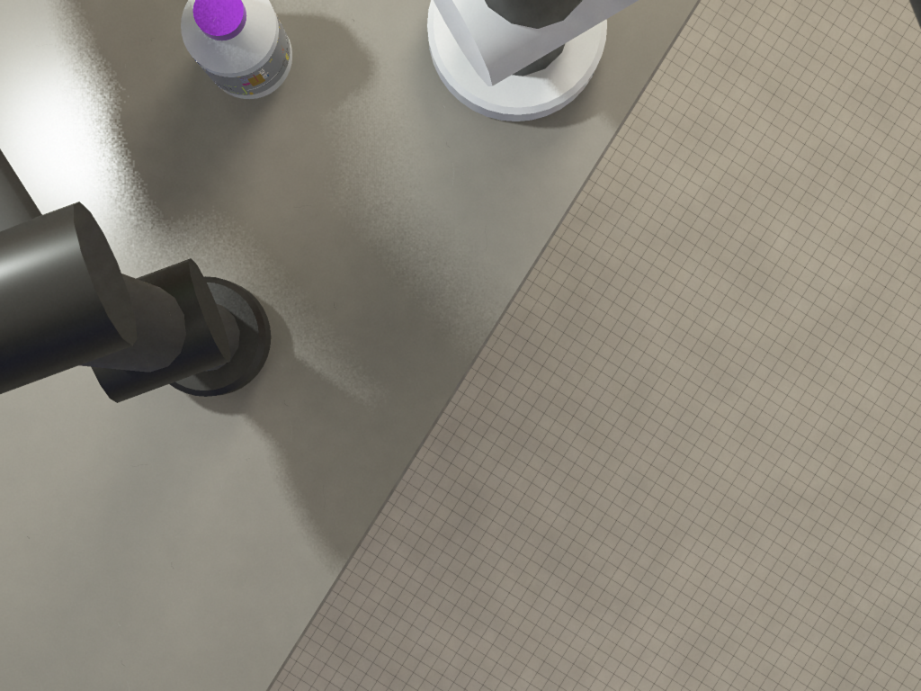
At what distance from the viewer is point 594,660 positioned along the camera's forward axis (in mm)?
1694

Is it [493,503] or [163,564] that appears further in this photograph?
[493,503]

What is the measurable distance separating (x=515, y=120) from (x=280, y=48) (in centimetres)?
16.5

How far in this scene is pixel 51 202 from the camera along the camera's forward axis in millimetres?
1001

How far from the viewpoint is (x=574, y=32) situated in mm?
842

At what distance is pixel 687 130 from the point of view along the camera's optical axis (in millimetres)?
1703

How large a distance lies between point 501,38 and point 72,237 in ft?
1.108

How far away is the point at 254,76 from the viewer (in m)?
0.937

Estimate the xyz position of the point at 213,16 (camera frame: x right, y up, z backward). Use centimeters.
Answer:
(-14.6, 19.5, -87.6)

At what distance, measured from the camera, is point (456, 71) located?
968 millimetres

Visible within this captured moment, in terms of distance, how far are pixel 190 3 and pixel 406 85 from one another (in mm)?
163

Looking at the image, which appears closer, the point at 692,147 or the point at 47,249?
the point at 47,249

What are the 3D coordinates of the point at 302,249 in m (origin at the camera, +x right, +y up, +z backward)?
(-0.107, 0.065, -1.001)

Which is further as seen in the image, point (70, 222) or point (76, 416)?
point (76, 416)

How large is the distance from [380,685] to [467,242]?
837 mm

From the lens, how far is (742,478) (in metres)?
1.697

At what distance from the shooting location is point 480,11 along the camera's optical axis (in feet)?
2.645

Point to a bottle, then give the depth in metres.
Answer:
(237, 45), 0.897 metres
